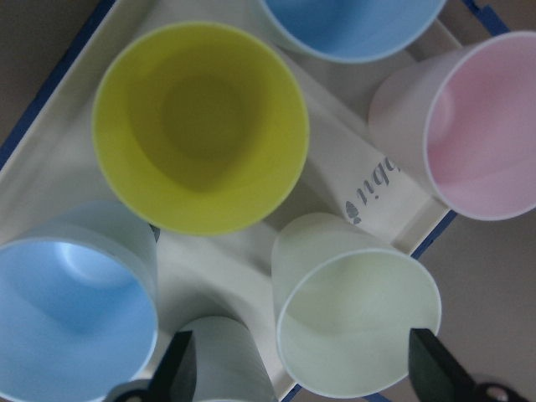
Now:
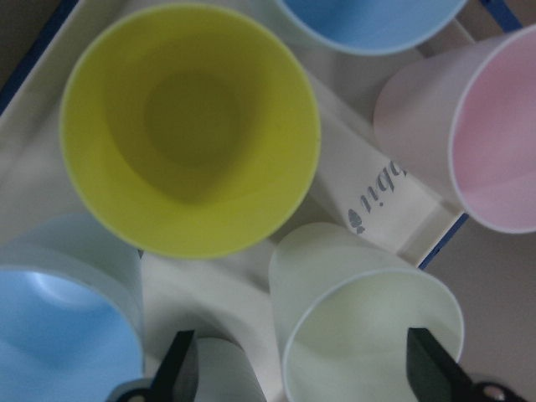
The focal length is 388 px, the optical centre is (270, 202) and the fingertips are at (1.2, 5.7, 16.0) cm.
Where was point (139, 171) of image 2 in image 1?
[156, 163]
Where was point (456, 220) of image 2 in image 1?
[446, 213]
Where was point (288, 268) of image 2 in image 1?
[285, 251]
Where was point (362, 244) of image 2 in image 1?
[353, 230]
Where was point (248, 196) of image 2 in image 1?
[249, 185]
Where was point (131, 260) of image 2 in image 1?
[147, 239]
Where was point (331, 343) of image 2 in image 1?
[324, 321]
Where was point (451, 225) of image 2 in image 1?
[442, 217]
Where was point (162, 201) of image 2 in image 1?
[175, 188]
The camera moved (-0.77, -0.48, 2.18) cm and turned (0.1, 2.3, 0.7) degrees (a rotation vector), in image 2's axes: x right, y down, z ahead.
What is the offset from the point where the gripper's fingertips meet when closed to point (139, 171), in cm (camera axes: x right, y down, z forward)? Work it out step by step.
In image 1: (156, 163)
Lens distortion: small
Without the rotation = (156, 163) rotated by (-0.1, -2.3, -0.7) degrees = (138, 165)
Disparity in y = 165 - 171 = -6 px, too small to triangulate
Depth ≈ 16.4 cm
Right of the camera = (x - centre x) * depth / focal length = (139 - 270) * 16.4 / 388 = -5.5 cm
Down from the camera = (y - centre y) * depth / focal length = (171 - 202) * 16.4 / 388 = -1.3 cm
From the fingertips = (right, down, depth) - fingertips = (-5.5, -1.3, 16.4) - (1.2, 5.7, 16.0) = (-6.7, -7.0, 0.4) cm
Between the fingers? no
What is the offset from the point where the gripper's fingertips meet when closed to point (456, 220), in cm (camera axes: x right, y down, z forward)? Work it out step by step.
In image 1: (446, 213)
Lens distortion: small
Without the rotation = (446, 213) rotated by (-0.1, -2.3, -0.7) degrees = (428, 211)
Disparity in x = 428 - 456 = -28 px
Pixels from centre = 428 - 270 = 158 px
Depth = (focal length * move right - pixels from centre * move ahead) / disparity = (388 * (-0.77) - 158 * 2.18) / (-28) = (-298.76 - 344.44) / (-28) = -643.2 / (-28) = 23.0 cm
Right of the camera = (x - centre x) * depth / focal length = (456 - 270) * 23.0 / 388 = 11.0 cm
Down from the camera = (y - centre y) * depth / focal length = (220 - 202) * 23.0 / 388 = 1.1 cm
From the fingertips = (right, down, depth) - fingertips = (11.0, 1.1, 23.0) - (1.2, 5.7, 16.0) = (9.8, -4.6, 7.0) cm
Between the fingers? no
